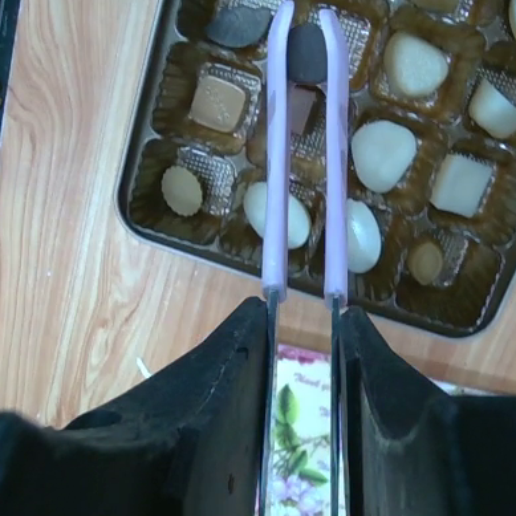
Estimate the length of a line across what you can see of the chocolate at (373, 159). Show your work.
Physical size ≈ 3.2 cm
Endpoints: (359, 178), (401, 126)
Apparent size = √((401 - 359)² + (178 - 126)²) = 67 px
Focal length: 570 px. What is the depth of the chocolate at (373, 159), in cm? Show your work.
Depth = focal length · physical size / apparent size = 570 · 3.2 / 67 = 27.2 cm
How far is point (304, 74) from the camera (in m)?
0.166
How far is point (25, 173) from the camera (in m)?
0.306
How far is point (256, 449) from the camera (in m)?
0.132
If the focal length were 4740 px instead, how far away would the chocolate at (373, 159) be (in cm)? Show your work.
Depth = focal length · physical size / apparent size = 4740 · 3.2 / 67 = 226.4 cm
